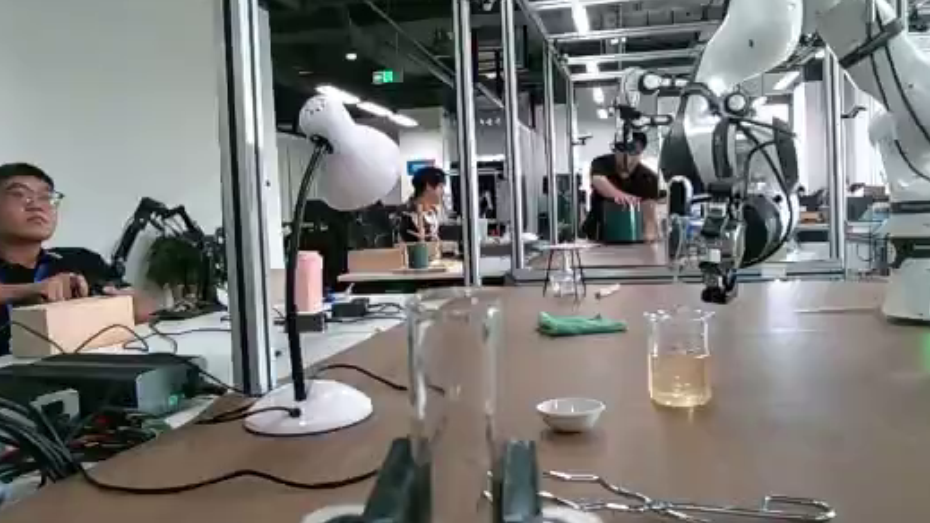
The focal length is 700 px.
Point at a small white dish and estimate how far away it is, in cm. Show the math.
Position in the image: (565, 414)
Opposite edges: (542, 415), (599, 415)
Span in pixels = 599 − 542 = 57 px
Real span ≈ 5.5 cm
Depth = focal length × real span / span in pixels = 700 × 5.5 / 57 = 67.5 cm
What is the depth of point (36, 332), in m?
1.264
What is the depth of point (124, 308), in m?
1.441
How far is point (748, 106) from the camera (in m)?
1.016
